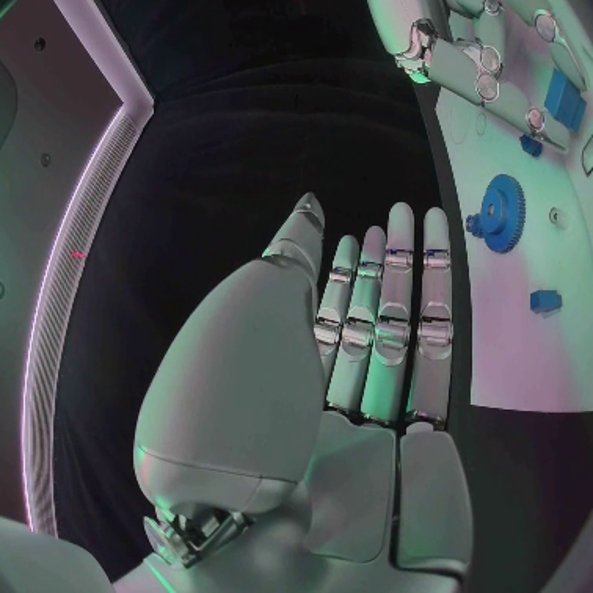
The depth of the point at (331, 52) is 72 cm.
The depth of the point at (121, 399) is 62 cm.
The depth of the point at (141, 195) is 84 cm.
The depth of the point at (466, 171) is 21 cm.
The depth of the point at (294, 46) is 74 cm.
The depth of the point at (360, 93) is 64 cm.
